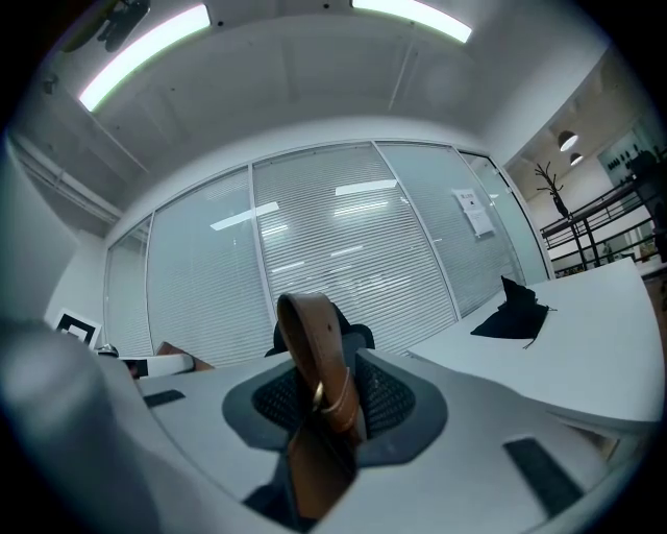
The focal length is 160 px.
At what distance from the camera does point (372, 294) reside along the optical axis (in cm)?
86.8

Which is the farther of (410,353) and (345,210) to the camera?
(345,210)

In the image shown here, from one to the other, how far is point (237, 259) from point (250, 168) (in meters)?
0.78

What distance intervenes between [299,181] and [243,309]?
936mm

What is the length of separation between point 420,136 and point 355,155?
35.86 inches

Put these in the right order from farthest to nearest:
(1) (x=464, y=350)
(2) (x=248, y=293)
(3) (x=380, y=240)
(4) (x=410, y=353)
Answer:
(3) (x=380, y=240) > (2) (x=248, y=293) > (4) (x=410, y=353) > (1) (x=464, y=350)

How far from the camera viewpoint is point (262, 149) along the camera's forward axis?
1.10 metres

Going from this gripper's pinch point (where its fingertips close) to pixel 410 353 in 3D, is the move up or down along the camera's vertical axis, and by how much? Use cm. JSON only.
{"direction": "down", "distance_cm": 39.7}

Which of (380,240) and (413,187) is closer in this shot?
(380,240)

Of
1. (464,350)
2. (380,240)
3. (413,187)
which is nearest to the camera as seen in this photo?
(464,350)

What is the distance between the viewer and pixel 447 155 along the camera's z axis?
4.133 feet

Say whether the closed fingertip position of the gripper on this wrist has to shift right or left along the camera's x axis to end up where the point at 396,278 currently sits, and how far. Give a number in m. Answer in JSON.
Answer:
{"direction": "right", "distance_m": 0.366}

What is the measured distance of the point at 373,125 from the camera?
4.155ft

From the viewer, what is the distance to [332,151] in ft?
3.77

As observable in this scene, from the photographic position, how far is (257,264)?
880mm

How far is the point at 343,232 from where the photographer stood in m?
0.95

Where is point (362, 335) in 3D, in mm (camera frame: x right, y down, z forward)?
(123, 307, 703)

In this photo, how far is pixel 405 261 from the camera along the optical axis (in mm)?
928

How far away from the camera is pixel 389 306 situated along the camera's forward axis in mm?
855

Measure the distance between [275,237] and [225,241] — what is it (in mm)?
355

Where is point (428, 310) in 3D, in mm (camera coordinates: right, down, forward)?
(562, 244, 858)

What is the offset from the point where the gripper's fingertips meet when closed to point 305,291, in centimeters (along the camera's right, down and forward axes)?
(-16.0, 6.6, 74.9)

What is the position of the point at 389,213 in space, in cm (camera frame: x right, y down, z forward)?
(36.4, -38.8, 100.9)

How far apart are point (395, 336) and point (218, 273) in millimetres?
1125

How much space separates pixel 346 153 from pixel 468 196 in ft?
3.84

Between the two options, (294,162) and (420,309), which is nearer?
(420,309)

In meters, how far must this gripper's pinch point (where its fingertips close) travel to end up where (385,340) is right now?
0.82
